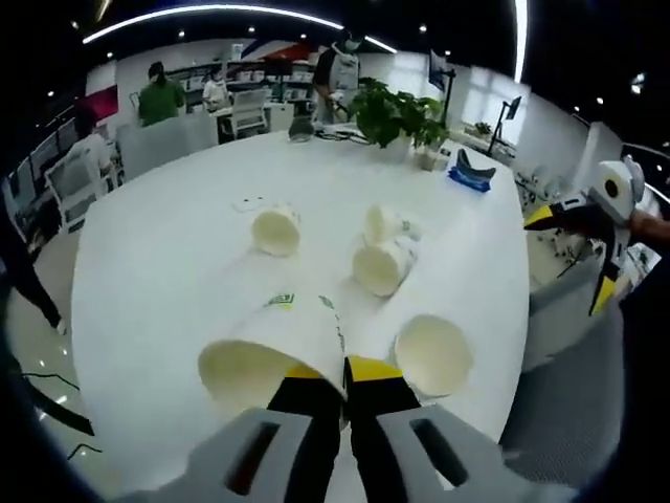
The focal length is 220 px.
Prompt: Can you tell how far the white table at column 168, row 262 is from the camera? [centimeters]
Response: 30.1 centimeters

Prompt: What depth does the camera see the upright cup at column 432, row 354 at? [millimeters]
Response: 152 millimeters

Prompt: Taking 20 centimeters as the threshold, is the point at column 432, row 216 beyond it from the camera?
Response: yep

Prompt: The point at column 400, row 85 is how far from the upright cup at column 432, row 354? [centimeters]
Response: 639.1 centimeters

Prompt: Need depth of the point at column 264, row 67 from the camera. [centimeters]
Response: 261.9 centimeters

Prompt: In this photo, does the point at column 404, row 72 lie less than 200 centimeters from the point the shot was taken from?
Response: nope

